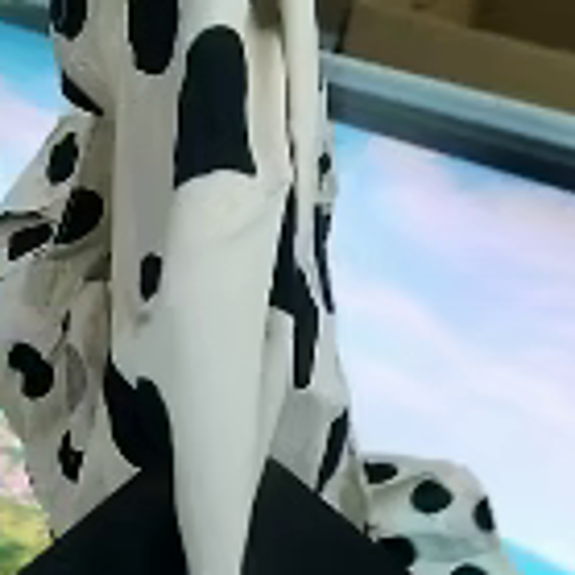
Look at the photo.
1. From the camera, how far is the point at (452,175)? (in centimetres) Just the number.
85.7
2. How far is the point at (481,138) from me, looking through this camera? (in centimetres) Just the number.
89.6
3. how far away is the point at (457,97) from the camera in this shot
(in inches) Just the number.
36.4
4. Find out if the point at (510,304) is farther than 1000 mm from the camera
No.
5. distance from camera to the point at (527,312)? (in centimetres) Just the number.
71.3
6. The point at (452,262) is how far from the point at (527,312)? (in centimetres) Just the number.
7.5
